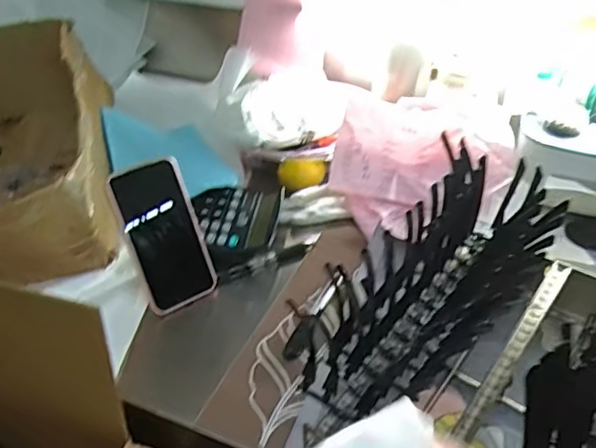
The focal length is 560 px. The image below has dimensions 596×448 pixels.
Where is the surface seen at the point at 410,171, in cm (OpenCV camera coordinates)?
(14.3, -6.6, 71.3)

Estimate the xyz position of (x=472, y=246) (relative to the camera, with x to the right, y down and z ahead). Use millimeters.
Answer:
(188, 24, 603)

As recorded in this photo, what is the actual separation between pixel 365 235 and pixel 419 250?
0.126 metres

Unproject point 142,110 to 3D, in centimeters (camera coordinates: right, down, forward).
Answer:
(-25.3, -18.4, 91.4)

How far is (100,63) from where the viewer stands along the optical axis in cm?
111.2

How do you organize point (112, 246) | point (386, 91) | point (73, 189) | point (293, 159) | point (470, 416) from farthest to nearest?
point (386, 91) → point (293, 159) → point (112, 246) → point (73, 189) → point (470, 416)

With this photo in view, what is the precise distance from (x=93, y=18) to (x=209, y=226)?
2.098 ft

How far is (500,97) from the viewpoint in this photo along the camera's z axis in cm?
79.3

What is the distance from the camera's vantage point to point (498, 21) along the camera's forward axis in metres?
0.781

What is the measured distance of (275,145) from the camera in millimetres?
765

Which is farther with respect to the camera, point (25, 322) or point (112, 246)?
point (25, 322)

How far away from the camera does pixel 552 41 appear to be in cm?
76.6

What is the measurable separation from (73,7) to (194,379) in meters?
0.791

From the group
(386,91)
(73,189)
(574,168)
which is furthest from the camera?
(386,91)

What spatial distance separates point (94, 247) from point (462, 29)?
0.580m

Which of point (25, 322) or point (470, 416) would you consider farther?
point (25, 322)

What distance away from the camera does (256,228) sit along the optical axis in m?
0.705

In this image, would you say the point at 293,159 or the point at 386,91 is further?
the point at 386,91

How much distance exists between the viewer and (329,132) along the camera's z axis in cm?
82.6

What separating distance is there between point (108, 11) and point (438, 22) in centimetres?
66.7

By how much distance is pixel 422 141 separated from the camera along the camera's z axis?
0.721 metres

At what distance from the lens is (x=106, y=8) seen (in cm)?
110.7

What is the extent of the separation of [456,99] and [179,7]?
0.552 metres
